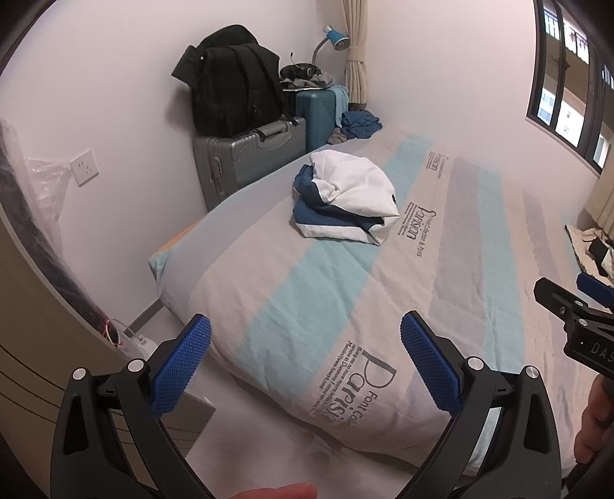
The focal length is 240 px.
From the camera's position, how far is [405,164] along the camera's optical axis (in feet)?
3.04

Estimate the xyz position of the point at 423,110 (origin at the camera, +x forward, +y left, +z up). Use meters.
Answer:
(1.021, -0.655, 0.792)

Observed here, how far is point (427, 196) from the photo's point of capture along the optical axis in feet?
2.43

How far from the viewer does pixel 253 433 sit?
646 mm

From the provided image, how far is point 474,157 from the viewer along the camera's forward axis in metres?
0.99

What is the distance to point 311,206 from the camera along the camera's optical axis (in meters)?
0.56

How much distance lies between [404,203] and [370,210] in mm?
251

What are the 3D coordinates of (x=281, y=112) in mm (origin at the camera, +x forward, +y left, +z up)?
(844, 97, 575)

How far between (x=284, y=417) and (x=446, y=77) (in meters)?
1.72

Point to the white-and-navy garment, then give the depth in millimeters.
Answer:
[345,202], 526 millimeters

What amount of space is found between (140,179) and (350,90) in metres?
1.11

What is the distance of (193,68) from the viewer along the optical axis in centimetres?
54.6

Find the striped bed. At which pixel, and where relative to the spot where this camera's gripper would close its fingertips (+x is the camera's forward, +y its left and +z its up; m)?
(453, 269), offset (0.357, -0.354, -0.004)

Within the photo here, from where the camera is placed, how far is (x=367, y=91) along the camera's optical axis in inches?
42.11

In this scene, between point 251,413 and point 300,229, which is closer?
point 300,229

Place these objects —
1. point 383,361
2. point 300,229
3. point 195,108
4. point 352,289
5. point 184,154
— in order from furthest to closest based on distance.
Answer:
point 184,154 > point 195,108 > point 300,229 > point 352,289 > point 383,361

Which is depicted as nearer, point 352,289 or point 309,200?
point 352,289

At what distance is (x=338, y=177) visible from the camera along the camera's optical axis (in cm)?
56.7

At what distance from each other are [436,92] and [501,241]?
2.922ft
